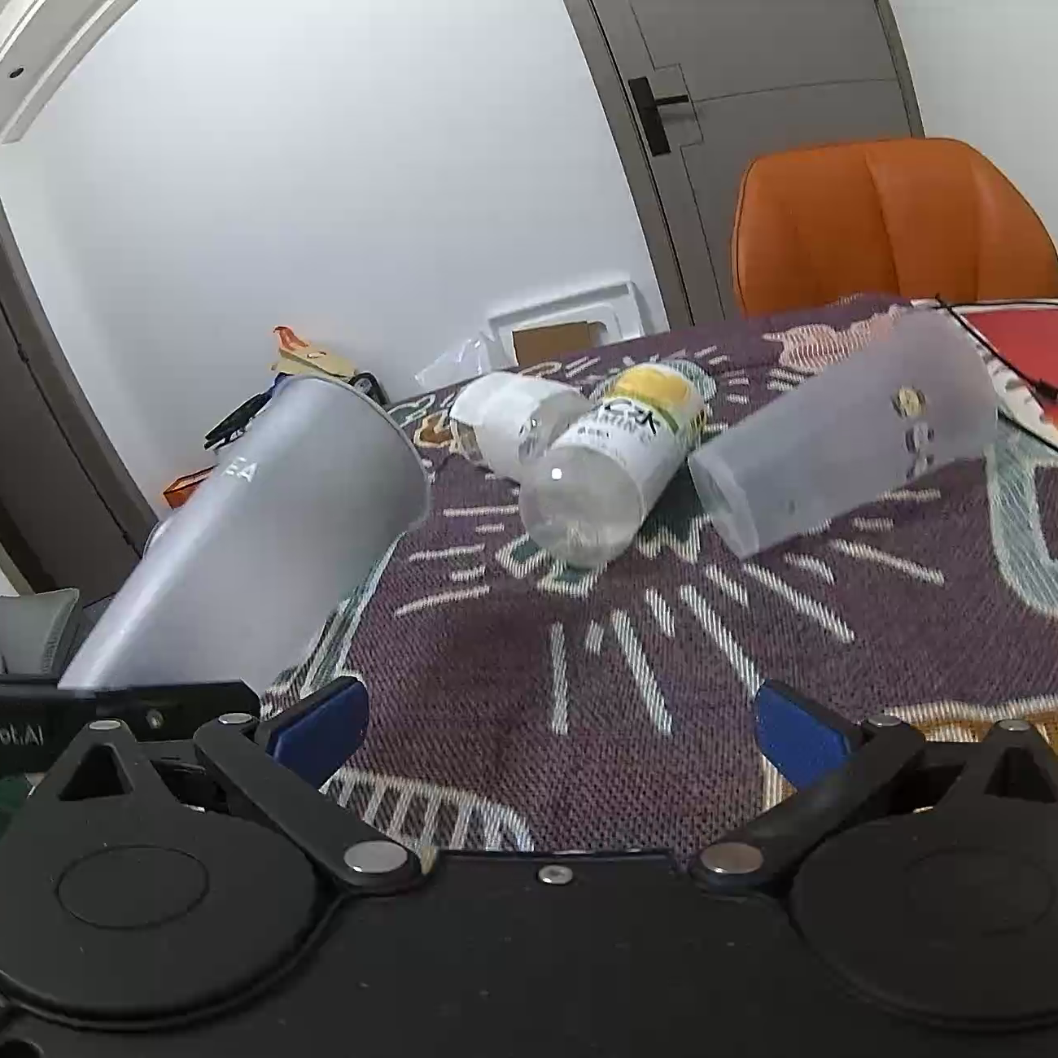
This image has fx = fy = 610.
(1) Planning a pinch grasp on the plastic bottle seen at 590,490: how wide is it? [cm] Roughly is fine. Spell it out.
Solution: six centimetres
